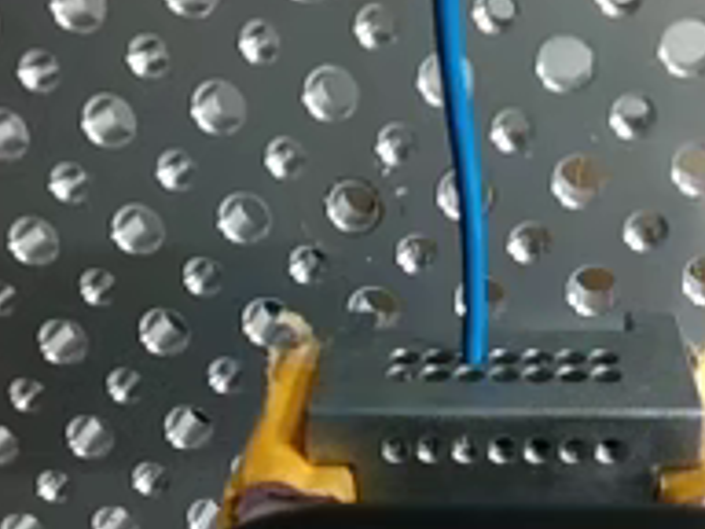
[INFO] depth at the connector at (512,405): 11 cm
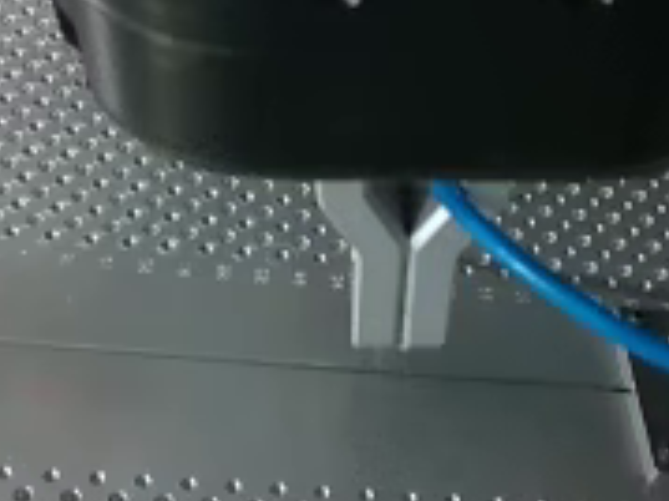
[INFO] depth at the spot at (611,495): 53 cm
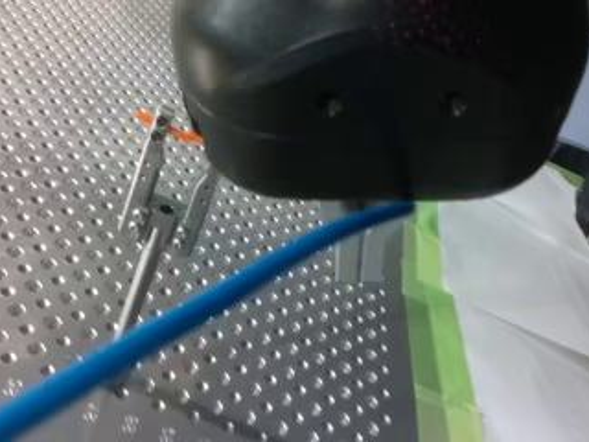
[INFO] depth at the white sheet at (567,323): 55 cm
